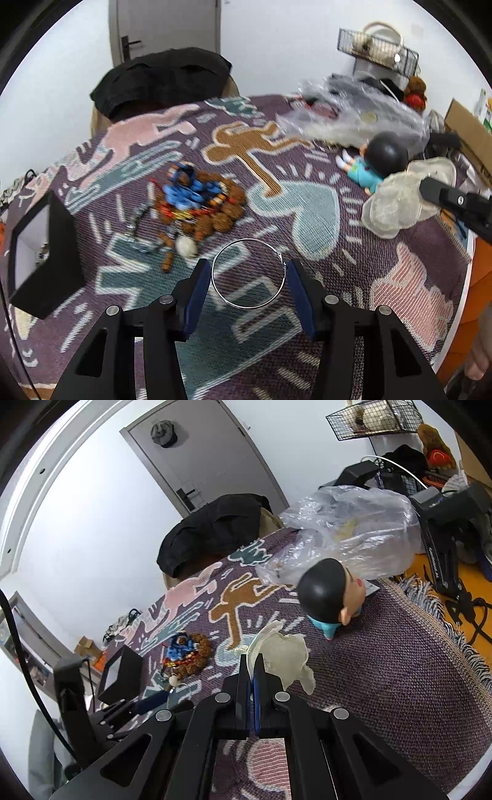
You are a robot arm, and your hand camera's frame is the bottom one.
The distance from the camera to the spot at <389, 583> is 8 inches.
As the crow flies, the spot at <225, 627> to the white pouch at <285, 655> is 8 inches.
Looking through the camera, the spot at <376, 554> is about 6 inches away.
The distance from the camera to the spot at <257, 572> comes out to 13 inches.
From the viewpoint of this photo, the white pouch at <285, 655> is 6 inches away.
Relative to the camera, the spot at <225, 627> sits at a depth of 13 inches.
